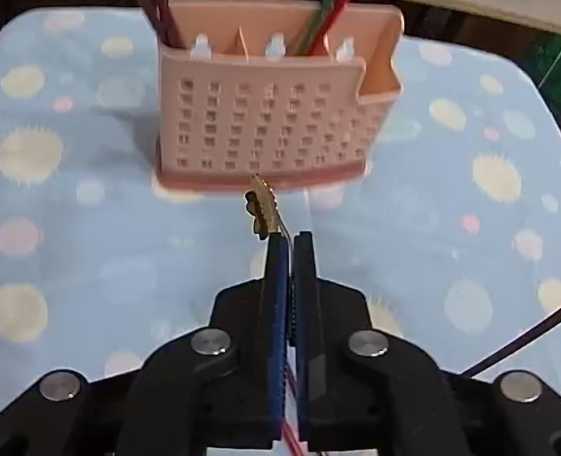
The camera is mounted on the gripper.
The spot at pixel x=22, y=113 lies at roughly 40cm from the camera.
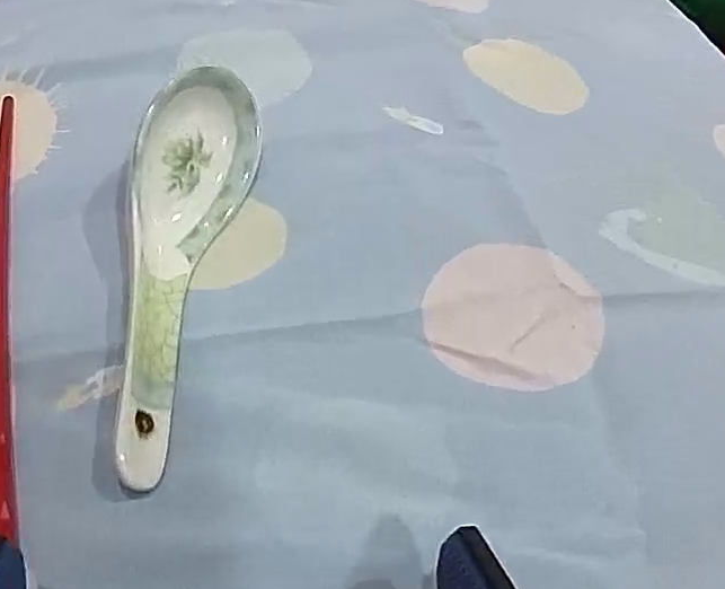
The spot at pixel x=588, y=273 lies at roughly 18cm from the camera.
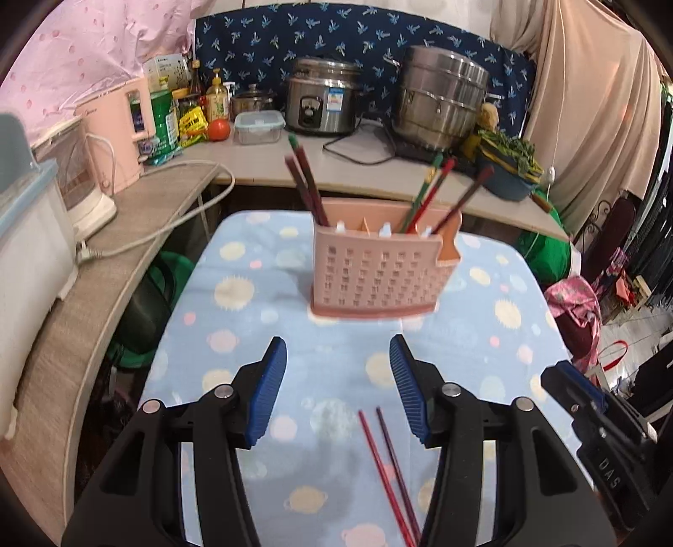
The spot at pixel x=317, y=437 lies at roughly 24cm from the camera.
